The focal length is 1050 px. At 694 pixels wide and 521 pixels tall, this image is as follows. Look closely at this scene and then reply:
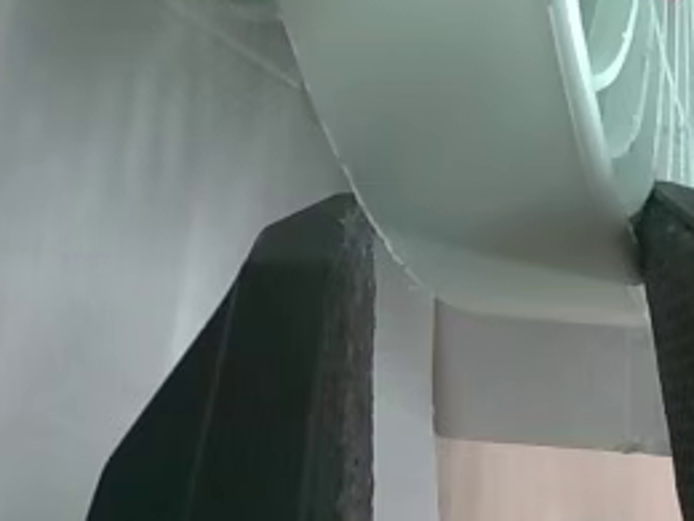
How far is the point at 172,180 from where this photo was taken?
0.16 meters

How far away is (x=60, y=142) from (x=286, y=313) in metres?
0.07

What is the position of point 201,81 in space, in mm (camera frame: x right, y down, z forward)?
(-23, -28, 166)

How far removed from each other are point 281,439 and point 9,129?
75 millimetres

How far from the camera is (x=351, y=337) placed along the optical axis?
7.5 centimetres

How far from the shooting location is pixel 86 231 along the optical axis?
0.14m

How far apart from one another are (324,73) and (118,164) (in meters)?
0.07

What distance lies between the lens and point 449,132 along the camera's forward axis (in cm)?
8.2

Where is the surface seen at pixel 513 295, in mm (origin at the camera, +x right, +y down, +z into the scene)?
(16, 3, 101)

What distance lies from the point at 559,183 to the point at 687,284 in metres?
0.01

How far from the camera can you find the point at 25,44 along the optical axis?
0.423ft

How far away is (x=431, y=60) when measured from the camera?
0.254 feet

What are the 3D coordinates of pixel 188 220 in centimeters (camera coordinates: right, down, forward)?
(-2.4, -0.6, 16.5)

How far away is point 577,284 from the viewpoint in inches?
3.79

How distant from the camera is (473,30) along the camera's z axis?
0.07m

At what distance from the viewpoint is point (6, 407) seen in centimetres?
12.9
